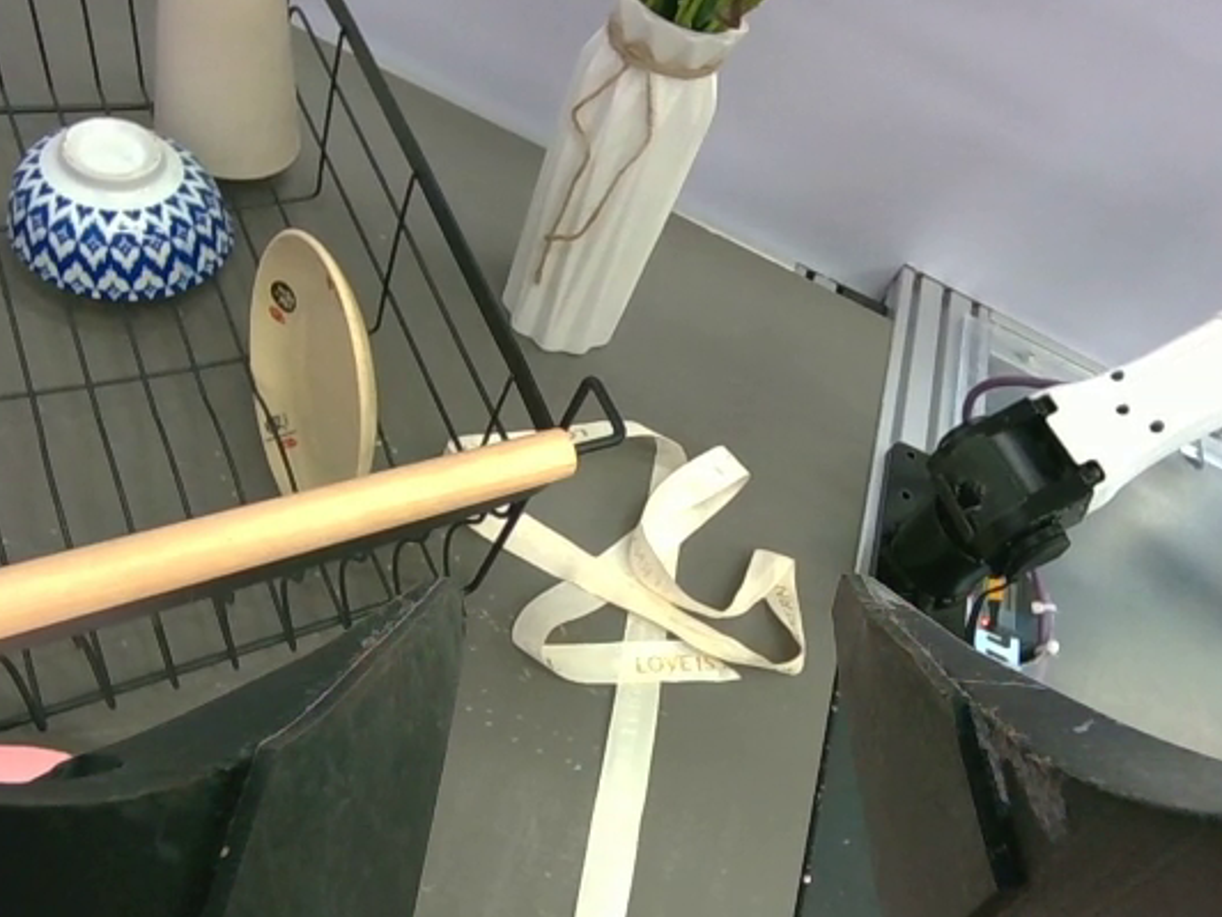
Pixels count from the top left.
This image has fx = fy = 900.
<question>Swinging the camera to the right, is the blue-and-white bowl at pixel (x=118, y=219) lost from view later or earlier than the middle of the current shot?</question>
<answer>Earlier</answer>
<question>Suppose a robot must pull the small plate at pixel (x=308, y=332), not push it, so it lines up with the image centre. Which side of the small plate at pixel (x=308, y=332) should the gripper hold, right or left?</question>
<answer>Right</answer>
